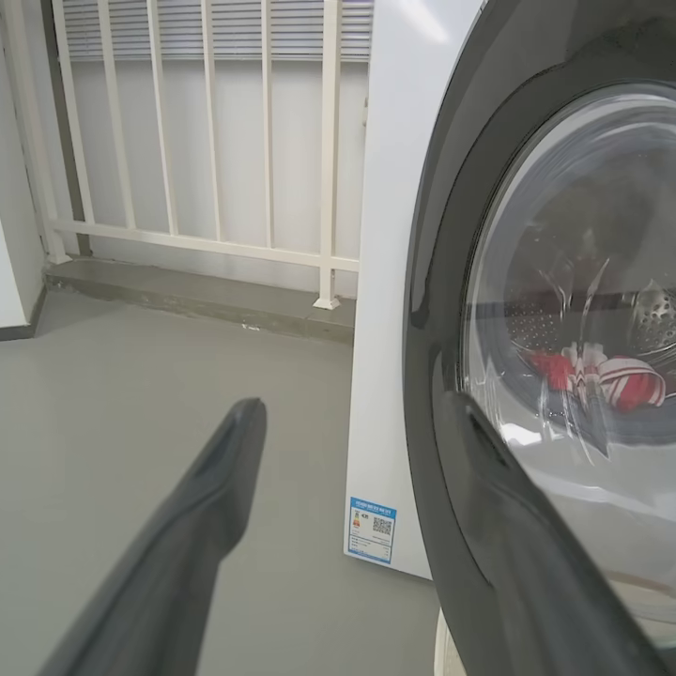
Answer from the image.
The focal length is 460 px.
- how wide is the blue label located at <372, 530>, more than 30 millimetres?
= Yes.
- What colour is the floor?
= Grey
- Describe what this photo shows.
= A front-loading washing machine with its round, clear-centred door stands on the right, with some red and white fabric visible through the door. To the left is a smooth floor with a pale metal railing along a low ledge at the back. Two dark gripper fingers reach in from the bottom of the view.
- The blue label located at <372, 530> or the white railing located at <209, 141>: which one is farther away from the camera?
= white railing
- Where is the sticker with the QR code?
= On the lower front of the washing machine
